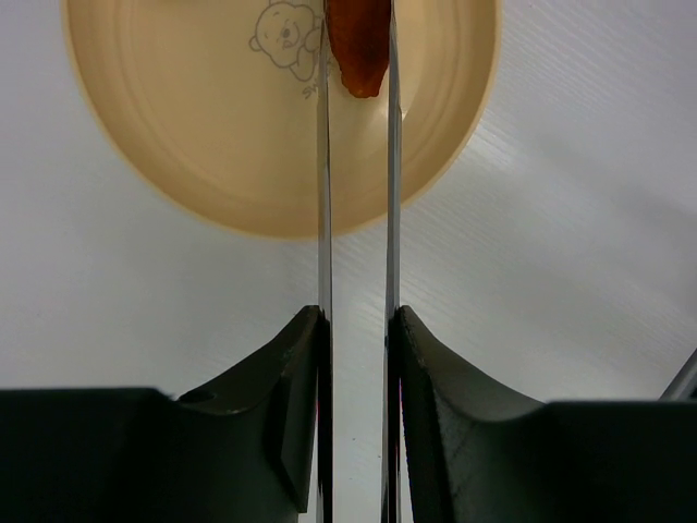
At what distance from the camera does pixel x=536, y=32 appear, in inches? ~8.9 inches.
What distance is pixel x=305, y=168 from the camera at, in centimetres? ~22.8 centimetres.
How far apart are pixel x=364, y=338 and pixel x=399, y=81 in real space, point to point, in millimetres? ~144 millimetres.
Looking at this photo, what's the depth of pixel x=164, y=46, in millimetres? ~212 millimetres.
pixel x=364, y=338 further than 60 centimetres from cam No.
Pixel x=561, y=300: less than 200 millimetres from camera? No.
